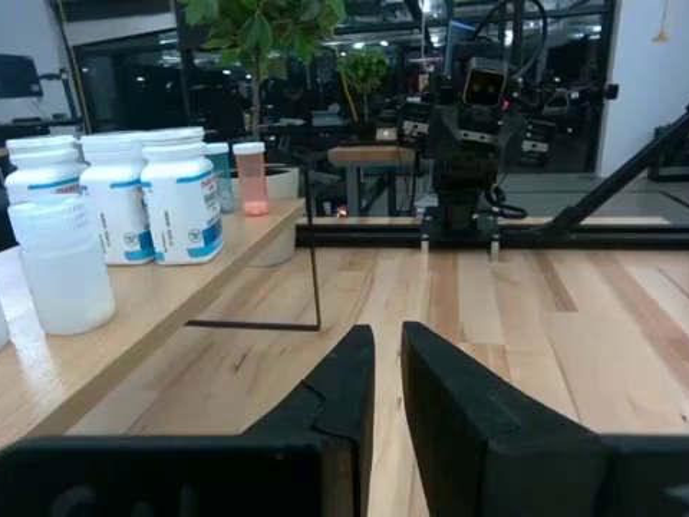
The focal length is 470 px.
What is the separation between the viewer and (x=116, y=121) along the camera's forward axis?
13.415 ft

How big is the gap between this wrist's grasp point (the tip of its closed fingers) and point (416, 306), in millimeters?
458

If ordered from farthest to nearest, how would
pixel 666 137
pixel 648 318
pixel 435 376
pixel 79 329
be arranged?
pixel 666 137
pixel 648 318
pixel 79 329
pixel 435 376

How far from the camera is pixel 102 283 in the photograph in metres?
0.22

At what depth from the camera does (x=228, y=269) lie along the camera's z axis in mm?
301

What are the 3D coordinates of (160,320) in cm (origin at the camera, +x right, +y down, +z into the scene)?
(-9.0, 3.1, 22.6)

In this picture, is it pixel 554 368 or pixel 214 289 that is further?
pixel 554 368

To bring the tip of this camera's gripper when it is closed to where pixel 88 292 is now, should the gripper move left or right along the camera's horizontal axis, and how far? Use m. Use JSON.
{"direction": "left", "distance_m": 0.130}

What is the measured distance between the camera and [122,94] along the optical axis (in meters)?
4.06

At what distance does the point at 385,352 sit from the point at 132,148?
0.29 meters

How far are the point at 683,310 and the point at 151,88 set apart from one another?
4.41 meters

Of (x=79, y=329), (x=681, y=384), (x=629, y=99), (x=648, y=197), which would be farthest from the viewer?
(x=629, y=99)

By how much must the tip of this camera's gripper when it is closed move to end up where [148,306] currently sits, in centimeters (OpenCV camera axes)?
(-11.2, 0.5, 13.3)

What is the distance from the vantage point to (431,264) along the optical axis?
0.69m

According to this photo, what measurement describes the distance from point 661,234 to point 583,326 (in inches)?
12.87

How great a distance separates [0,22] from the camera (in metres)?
3.58

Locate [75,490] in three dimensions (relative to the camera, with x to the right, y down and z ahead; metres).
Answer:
(-0.021, 0.018, 0.036)

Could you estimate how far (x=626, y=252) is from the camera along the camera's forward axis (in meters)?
0.69

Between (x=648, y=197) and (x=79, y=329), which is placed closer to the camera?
(x=79, y=329)

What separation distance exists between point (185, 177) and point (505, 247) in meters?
0.58

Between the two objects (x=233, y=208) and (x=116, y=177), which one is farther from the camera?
(x=233, y=208)

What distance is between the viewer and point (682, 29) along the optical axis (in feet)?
11.83

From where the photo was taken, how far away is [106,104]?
4061 mm

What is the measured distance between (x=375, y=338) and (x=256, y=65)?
15.37 inches

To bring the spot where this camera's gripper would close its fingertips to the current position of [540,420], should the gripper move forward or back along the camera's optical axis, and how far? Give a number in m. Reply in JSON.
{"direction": "back", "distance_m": 0.048}

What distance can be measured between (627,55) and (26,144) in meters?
4.52

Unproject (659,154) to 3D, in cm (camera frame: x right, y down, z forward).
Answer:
(44.4, -14.7, 65.4)
